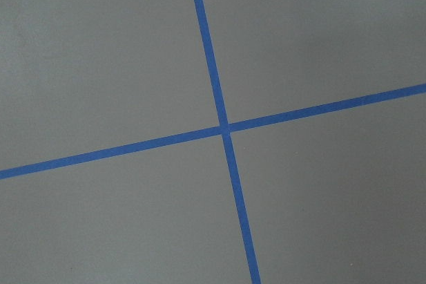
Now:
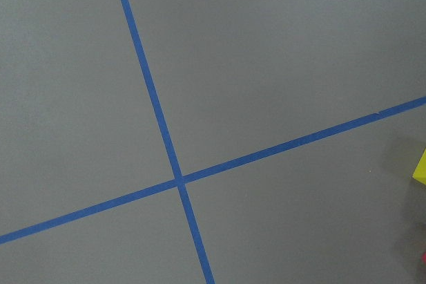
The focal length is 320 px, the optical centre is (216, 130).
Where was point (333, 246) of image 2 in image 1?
[386, 217]
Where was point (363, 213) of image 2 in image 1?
[424, 187]
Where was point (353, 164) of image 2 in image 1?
[421, 131]
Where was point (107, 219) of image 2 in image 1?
[141, 160]
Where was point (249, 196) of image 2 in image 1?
[301, 154]
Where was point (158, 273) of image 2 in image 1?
[191, 224]
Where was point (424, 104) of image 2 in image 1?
out of view
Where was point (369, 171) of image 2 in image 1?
out of view
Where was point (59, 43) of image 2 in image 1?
out of view
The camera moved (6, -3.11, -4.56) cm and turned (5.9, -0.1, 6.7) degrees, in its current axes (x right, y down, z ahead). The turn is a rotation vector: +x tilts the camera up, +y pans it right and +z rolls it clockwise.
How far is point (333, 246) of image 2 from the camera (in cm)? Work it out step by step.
In image 1: (386, 217)
Lens distortion: small
With the camera's turn undone = (386, 217) rotated by (-5.9, 0.1, -6.7) degrees = (403, 232)
Parallax in x = 403 − 333 = 70 px
Pixels from centre = 403 − 216 = 187 px
Depth = (focal length × move right − pixels from centre × move ahead) ÷ parallax = (320 × 6 − 187 × (-4.56)) ÷ 70 = (1920 − (-852.72)) ÷ 70 = 2772.72 ÷ 70 = 39.6 cm
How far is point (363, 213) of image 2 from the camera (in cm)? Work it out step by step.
In image 1: (424, 187)
Lens distortion: small
With the camera's turn undone = (424, 187) rotated by (-5.9, 0.1, -6.7) degrees = (436, 196)
Parallax in x = 436 − 363 = 73 px
Pixels from centre = 436 − 216 = 220 px
Depth = (focal length × move right − pixels from centre × move ahead) ÷ parallax = (320 × 6 − 220 × (-4.56)) ÷ 73 = (1920 − (-1003.2)) ÷ 73 = 2923.2 ÷ 73 = 40.0 cm
